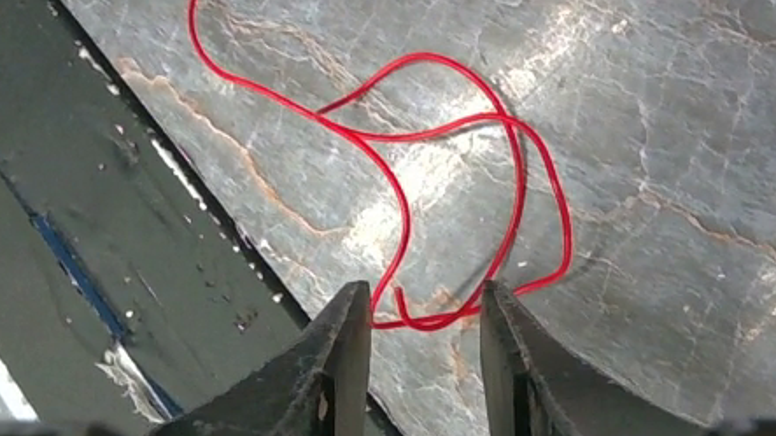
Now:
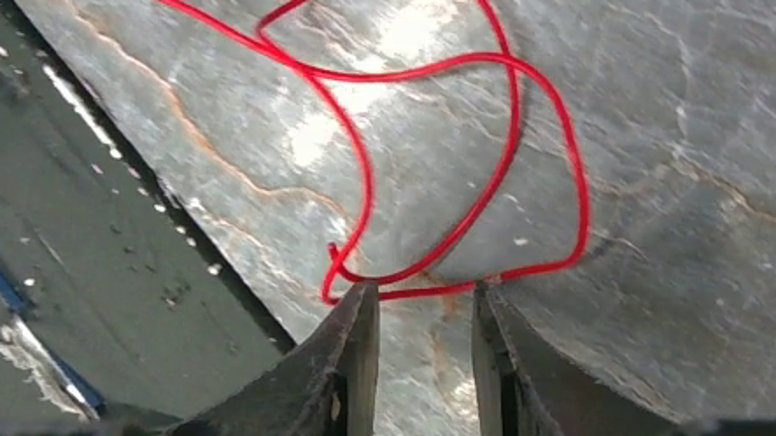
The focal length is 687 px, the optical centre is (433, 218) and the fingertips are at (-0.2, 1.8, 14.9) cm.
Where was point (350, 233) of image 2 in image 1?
[387, 263]
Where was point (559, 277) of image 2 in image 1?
[554, 293]
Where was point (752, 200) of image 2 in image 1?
[704, 222]
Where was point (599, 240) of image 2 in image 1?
[584, 260]
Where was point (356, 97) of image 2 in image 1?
[390, 153]
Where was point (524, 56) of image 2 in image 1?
[519, 116]
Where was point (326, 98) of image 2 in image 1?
[367, 155]
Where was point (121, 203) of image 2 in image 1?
[205, 246]
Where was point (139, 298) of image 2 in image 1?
[216, 324]
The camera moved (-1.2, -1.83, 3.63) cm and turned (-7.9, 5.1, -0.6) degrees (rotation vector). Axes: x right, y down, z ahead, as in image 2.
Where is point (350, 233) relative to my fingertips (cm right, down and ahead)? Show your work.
In image 1: (387, 263)
Lens distortion: small
Without the rotation = (387, 263) rotated by (7.9, -5.1, 0.6) degrees = (325, 167)
Disparity in y = 167 - 233 = -66 px
Pixels from centre = 167 - 218 = -51 px
Depth = (focal length * move down - pixels from centre * move ahead) / disparity = (687 * (-1.83) - (-51) * 3.63) / (-66) = (-1257.21 - (-185.13)) / (-66) = -1072.08 / (-66) = 16.2 cm
Right of the camera = (x - centre x) * depth / focal length = (350 - 433) * 16.2 / 687 = -2.0 cm
Down from the camera = (y - centre y) * depth / focal length = (233 - 218) * 16.2 / 687 = 0.4 cm
From the fingertips = (right, down, depth) - fingertips = (-2.0, 0.4, 16.2) - (-0.2, 1.8, 14.9) = (-1.8, -1.4, 1.3) cm
Is that point where the fingertips would close? no
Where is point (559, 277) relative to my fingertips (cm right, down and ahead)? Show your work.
In image 1: (554, 293)
Lens distortion: small
Without the rotation = (554, 293) rotated by (7.9, -5.1, 0.6) degrees = (491, 199)
Disparity in y = 199 - 277 = -78 px
Pixels from centre = 199 - 218 = -19 px
Depth = (focal length * move down - pixels from centre * move ahead) / disparity = (687 * (-1.83) - (-19) * 3.63) / (-78) = (-1257.21 - (-68.97)) / (-78) = -1188.24 / (-78) = 15.2 cm
Right of the camera = (x - centre x) * depth / focal length = (559 - 433) * 15.2 / 687 = 2.8 cm
Down from the camera = (y - centre y) * depth / focal length = (277 - 218) * 15.2 / 687 = 1.3 cm
From the fingertips = (right, down, depth) - fingertips = (2.8, 1.3, 15.2) - (-0.2, 1.8, 14.9) = (3.0, -0.5, 0.3) cm
Is that point where the fingertips would close? maybe
